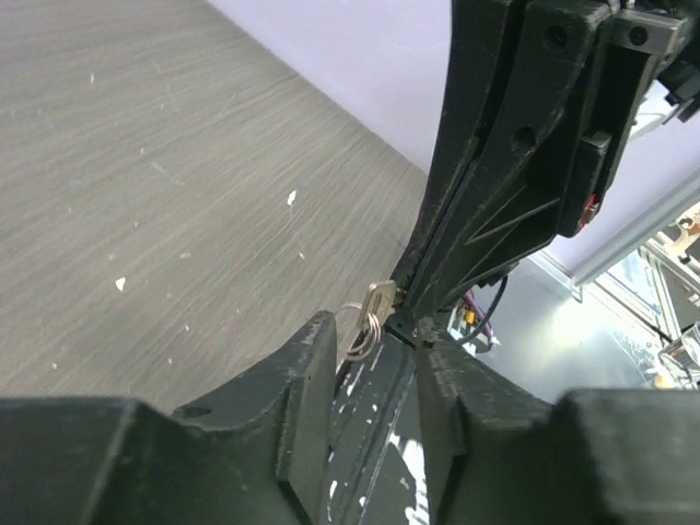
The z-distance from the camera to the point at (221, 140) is 572 millimeters.
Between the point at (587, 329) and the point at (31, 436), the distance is 820 millimeters.
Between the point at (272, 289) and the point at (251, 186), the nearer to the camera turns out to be the point at (272, 289).
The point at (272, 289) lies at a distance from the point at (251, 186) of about 143 millimeters.
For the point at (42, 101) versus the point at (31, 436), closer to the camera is the point at (31, 436).
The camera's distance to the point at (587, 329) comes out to 739 millimeters.
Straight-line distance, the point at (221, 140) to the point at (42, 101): 176 millimeters.
